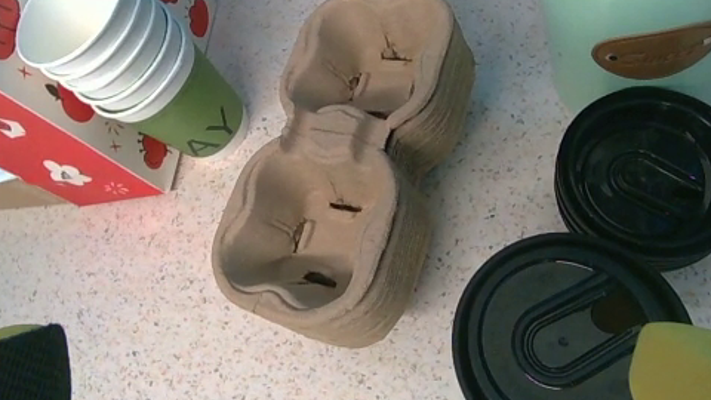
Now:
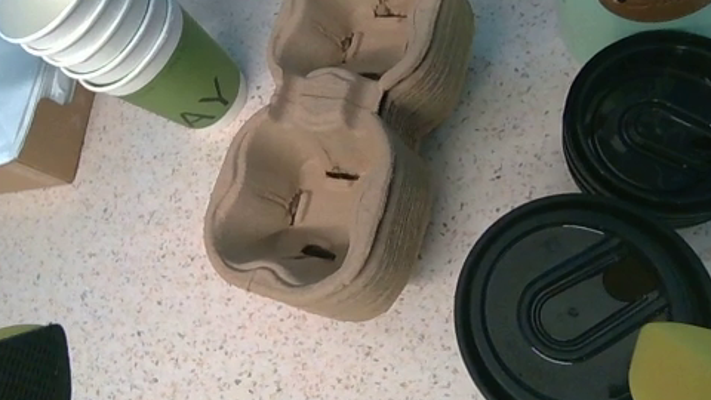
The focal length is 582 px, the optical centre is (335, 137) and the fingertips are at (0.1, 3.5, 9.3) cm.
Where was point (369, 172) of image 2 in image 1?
[373, 205]
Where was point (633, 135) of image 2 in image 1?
[620, 182]
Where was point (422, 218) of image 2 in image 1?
[421, 251]
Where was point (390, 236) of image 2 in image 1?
[391, 266]
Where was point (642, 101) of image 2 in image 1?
[628, 151]
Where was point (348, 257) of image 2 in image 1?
[352, 283]
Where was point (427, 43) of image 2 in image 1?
[432, 87]
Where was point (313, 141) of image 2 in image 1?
[320, 173]
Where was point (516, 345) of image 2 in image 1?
[509, 371]
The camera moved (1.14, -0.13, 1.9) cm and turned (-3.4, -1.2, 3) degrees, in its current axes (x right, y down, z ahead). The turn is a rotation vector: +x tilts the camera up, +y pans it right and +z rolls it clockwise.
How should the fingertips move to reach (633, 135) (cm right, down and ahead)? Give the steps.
In image 1: (620, 182)
Lens distortion: small
With the camera's turn undone = (620, 182) rotated by (3.4, 1.2, -3) degrees = (636, 132)
Parallax in x = 636 - 633 = 3 px, too small to triangulate
Depth ≈ 28.0 cm
Right of the camera ≈ 14.5 cm
Down from the camera ≈ -0.1 cm
From the fingertips = (right, down, depth) - fingertips = (14.5, -0.1, 28.0) - (0.1, 3.5, 9.3) = (14.4, -3.6, 18.7) cm
Between the fingers? no
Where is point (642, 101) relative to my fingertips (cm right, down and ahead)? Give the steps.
In image 1: (628, 151)
Lens distortion: small
With the camera's turn undone = (628, 151) rotated by (3.4, 1.2, -3) degrees = (643, 101)
Parallax in x = 643 - 642 = 1 px, too small to triangulate
Depth ≈ 28.3 cm
Right of the camera ≈ 15.1 cm
Down from the camera ≈ -1.8 cm
From the fingertips = (right, down, depth) - fingertips = (15.1, -1.8, 28.3) - (0.1, 3.5, 9.3) = (15.0, -5.3, 19.0) cm
Between the fingers? no
